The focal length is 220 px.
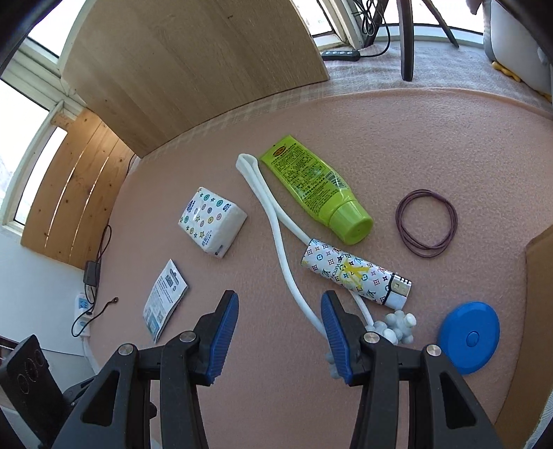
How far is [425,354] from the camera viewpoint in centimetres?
5.7

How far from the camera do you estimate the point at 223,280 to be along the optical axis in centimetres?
20.5

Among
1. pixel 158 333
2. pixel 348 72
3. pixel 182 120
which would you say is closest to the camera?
pixel 158 333

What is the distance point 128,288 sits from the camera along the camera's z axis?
307mm

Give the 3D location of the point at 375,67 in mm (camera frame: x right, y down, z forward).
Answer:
(138, -225, 223)

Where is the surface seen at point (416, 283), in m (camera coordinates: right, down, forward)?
(0.097, 0.039, 0.123)

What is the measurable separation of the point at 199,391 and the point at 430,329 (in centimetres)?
22.3

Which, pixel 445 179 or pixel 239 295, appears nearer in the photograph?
pixel 445 179

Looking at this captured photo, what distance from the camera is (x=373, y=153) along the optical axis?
0.18m

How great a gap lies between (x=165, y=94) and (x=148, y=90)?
0.04 meters

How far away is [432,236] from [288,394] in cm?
16.5

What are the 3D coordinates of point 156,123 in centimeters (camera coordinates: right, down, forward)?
(-27.2, -23.5, 40.0)

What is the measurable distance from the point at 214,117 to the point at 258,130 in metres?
0.15

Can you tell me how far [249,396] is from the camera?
0.473 ft

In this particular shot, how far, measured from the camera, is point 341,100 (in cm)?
22.3

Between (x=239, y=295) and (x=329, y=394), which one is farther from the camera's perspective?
(x=239, y=295)

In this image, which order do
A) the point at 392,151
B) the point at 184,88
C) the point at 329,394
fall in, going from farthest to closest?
1. the point at 184,88
2. the point at 392,151
3. the point at 329,394

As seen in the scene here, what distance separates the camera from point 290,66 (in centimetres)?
24.8

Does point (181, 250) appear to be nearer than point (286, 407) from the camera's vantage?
No

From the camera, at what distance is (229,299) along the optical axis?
0.10 m

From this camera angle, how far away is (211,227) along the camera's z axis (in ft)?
0.66

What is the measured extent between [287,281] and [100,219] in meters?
0.62

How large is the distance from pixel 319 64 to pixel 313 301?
29.4 cm
